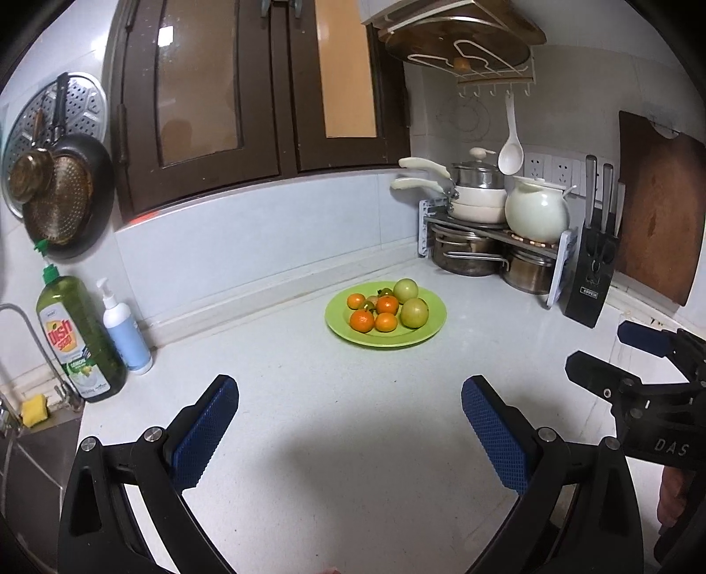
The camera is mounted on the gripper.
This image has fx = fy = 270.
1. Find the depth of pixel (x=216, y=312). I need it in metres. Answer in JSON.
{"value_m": 0.506}
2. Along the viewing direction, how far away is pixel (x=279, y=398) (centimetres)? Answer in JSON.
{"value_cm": 34.5}
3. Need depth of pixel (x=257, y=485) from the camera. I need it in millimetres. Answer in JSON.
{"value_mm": 227}
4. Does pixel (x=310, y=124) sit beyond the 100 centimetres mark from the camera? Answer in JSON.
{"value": false}
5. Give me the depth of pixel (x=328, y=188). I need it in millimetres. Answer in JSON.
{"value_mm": 557}
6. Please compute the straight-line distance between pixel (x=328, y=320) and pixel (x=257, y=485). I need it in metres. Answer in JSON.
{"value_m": 0.299}
